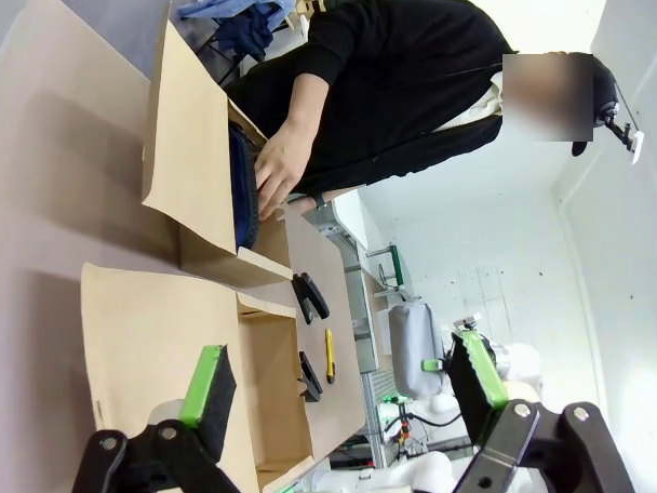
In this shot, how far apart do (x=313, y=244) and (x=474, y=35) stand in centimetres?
66.3

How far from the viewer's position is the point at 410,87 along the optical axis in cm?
69.6

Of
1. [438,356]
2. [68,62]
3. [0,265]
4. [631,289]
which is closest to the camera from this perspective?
[0,265]

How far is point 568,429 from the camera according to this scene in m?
0.081

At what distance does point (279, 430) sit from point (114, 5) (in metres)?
1.842

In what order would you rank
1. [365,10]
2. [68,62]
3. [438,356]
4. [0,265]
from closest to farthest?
1. [0,265]
2. [68,62]
3. [365,10]
4. [438,356]

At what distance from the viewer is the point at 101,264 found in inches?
13.74

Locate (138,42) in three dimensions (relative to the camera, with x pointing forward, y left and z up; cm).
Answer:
(154.6, 90.3, 97.5)

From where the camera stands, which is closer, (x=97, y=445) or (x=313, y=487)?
(x=97, y=445)

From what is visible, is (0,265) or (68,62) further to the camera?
(68,62)

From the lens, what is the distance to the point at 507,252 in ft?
11.826

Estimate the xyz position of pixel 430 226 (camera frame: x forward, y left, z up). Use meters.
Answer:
(3.875, -1.032, 0.202)

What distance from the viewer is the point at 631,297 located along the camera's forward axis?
2577mm

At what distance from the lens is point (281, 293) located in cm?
78.4

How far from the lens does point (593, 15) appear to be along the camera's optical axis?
2.055 meters

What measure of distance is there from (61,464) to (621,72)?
349.7 cm

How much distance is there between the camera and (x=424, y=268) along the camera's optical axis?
3.772m

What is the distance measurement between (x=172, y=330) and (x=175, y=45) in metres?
0.303

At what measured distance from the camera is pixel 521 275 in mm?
3509

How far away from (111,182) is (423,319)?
25.25 inches

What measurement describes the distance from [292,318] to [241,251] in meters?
0.166

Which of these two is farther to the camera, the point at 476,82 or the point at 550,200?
the point at 550,200

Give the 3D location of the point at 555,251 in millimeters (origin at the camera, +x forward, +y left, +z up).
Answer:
(3479, -2277, -48)
